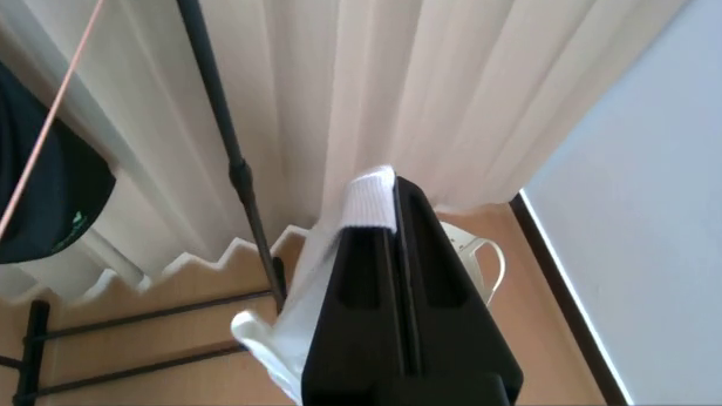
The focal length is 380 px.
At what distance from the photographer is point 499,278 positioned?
104.1cm

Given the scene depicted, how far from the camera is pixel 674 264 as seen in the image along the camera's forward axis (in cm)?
99.3

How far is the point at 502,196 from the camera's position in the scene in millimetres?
1579

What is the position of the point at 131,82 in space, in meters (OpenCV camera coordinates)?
(-0.438, -0.230, 0.725)

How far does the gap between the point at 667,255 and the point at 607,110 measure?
426mm

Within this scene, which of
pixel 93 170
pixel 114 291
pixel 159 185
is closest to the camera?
pixel 93 170

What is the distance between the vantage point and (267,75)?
0.836 metres

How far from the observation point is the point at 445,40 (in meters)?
0.805

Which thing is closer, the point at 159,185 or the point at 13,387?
the point at 159,185

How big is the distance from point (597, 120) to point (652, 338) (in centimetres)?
65.5

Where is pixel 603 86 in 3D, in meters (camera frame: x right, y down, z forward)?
(0.678, -0.326, 1.063)

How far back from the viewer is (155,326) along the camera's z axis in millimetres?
1255

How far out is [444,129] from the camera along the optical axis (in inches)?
42.43

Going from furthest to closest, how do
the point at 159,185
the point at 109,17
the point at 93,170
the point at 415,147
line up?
the point at 415,147 > the point at 159,185 > the point at 93,170 > the point at 109,17

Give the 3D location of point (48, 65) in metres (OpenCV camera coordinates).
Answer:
(-0.515, -0.227, 0.623)

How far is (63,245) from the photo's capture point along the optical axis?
71.8 cm

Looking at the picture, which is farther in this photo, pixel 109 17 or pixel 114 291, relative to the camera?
pixel 114 291

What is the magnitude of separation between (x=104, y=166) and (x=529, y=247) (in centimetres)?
147.3

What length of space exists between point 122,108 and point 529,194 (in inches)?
53.72

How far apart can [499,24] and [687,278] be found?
80.2 cm

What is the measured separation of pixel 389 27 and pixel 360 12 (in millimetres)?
73

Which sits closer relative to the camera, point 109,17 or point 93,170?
point 109,17

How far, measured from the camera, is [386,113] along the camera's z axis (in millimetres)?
961
